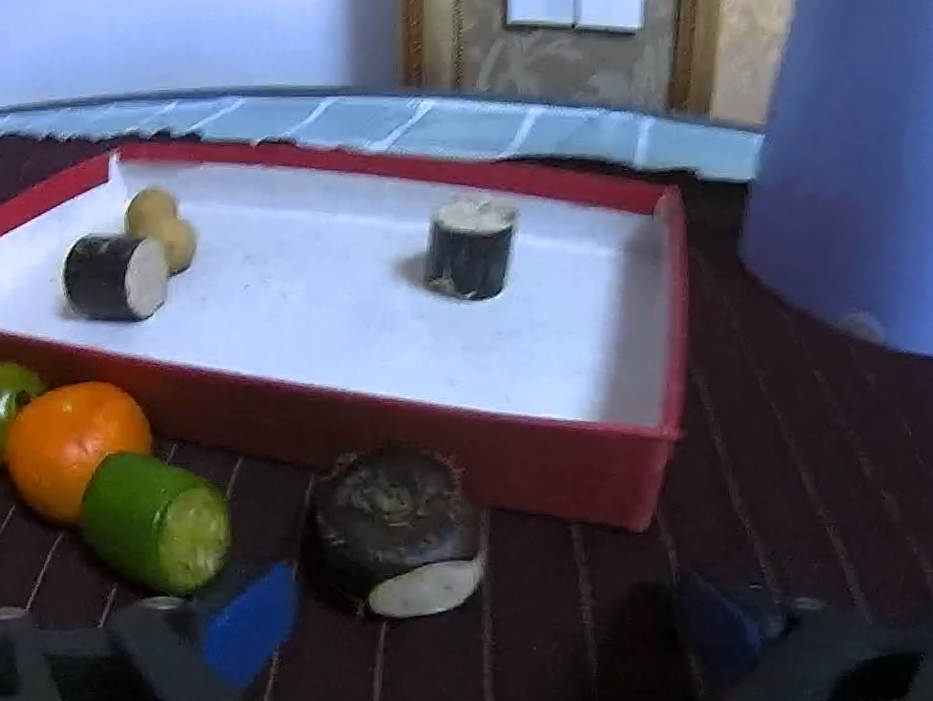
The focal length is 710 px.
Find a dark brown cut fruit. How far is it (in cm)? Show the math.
Location: (397, 539)
Endpoints: (310, 543), (479, 522)
Apparent size = sqrt((479 - 310)**2 + (543 - 522)**2) = 170 px
Physical size ~ 3.9 cm
Depth = focal length * physical size / apparent size = 710 * 3.9 / 170 = 16.3 cm
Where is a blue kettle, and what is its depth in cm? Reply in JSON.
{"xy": [911, 199], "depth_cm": 24.4}
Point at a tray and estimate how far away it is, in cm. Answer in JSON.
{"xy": [301, 341], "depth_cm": 25.4}
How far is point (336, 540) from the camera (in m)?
0.155
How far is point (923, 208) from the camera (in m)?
0.243
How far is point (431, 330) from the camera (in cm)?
26.2
